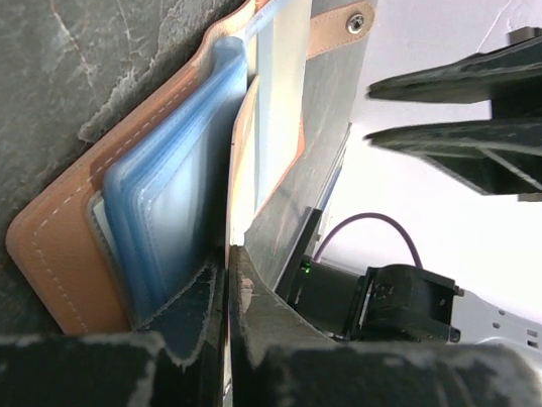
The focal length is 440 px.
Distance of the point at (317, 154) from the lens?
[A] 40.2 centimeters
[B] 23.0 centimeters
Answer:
[A]
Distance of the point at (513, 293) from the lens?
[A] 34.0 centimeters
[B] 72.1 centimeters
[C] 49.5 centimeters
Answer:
[B]
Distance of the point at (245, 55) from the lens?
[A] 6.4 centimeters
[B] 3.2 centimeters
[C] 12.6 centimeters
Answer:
[C]
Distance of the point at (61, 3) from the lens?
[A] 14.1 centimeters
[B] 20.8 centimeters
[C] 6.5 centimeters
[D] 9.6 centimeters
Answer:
[C]
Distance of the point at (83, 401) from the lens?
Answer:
2.9 centimeters
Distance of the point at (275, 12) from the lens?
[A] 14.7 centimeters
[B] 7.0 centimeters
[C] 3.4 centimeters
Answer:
[A]
